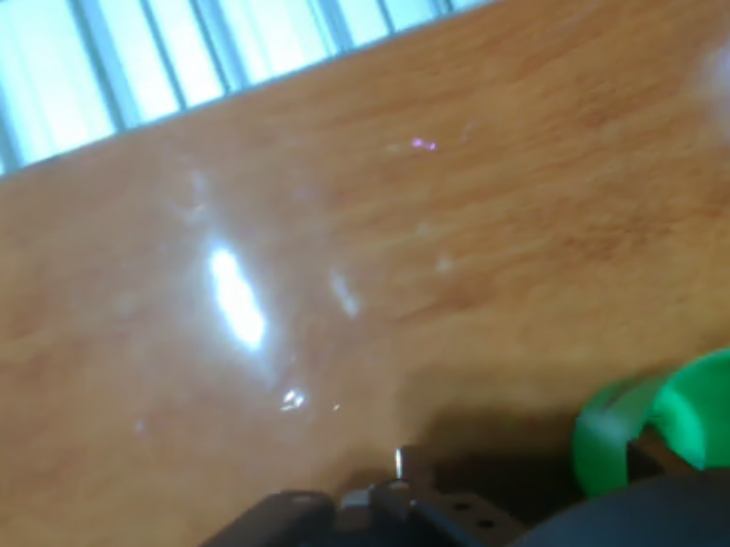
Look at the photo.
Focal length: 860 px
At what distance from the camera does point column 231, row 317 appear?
About 33.7 cm.
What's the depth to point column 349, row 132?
About 34.6 cm.
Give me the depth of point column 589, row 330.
About 34.2 cm.
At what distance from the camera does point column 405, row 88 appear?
About 34.9 cm.
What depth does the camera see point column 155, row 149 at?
About 34.2 cm.
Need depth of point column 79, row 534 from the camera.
About 32.6 cm.
